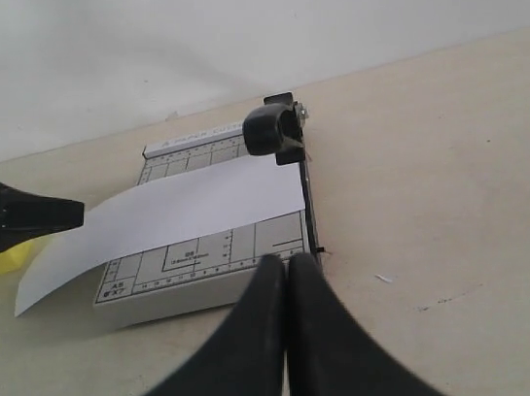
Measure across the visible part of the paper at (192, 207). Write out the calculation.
Actual size ≈ 30.5 cm
Endpoints: (28, 269), (298, 168)
Size in the image = √((298 - 28)² + (269 - 168)²) = 288 px
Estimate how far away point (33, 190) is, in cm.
64.2
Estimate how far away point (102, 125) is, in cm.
71.3
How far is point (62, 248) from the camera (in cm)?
45.8
